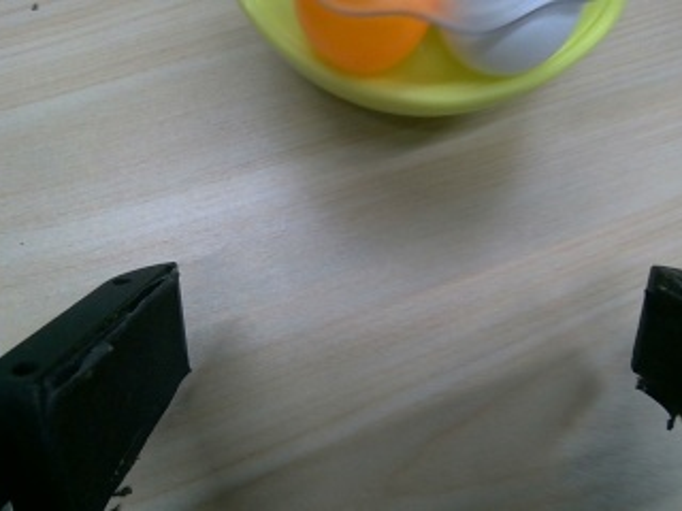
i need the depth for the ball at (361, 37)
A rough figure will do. approximately 8 cm
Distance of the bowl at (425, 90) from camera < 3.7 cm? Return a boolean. false
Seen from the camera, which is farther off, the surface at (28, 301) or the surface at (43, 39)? the surface at (43, 39)
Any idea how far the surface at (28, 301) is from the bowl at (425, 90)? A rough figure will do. approximately 11 cm
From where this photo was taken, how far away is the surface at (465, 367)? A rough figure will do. approximately 11 cm
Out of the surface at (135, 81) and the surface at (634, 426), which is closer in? the surface at (634, 426)
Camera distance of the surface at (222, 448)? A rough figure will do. approximately 11 cm
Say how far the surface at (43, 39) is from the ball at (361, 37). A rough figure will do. approximately 12 cm
